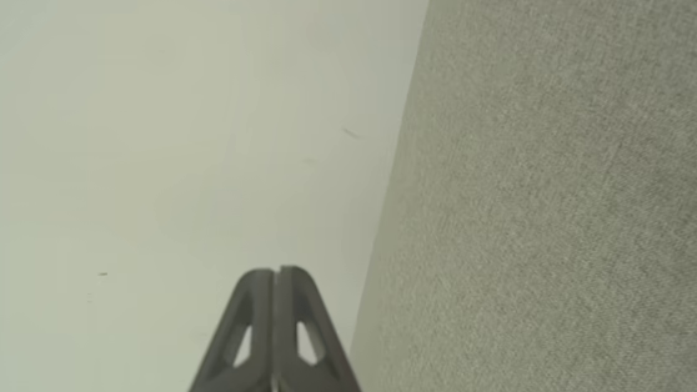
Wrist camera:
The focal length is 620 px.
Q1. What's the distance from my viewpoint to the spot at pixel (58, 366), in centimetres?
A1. 66.6 cm or so.

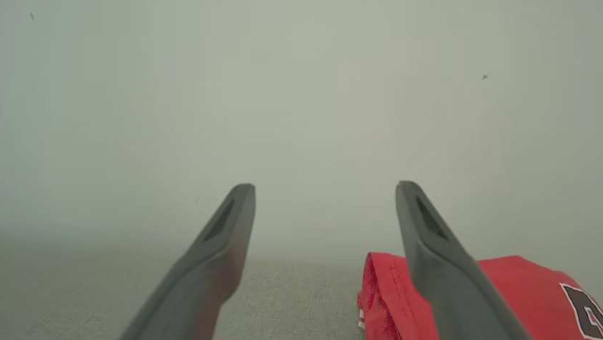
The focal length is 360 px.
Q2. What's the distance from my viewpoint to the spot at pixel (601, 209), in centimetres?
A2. 47.6 cm or so.

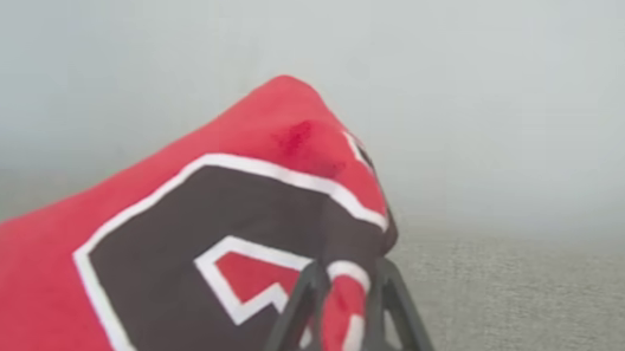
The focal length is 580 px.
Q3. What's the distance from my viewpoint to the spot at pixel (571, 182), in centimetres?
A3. 40.8 cm or so.

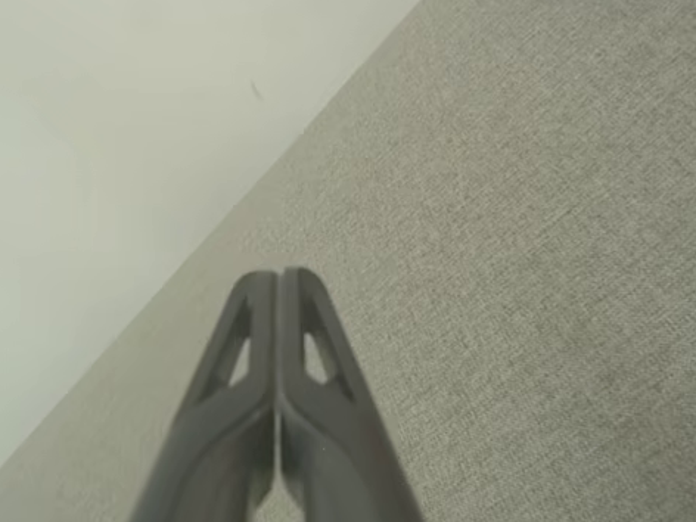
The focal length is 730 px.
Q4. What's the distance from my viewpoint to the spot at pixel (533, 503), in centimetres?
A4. 19.8 cm or so.

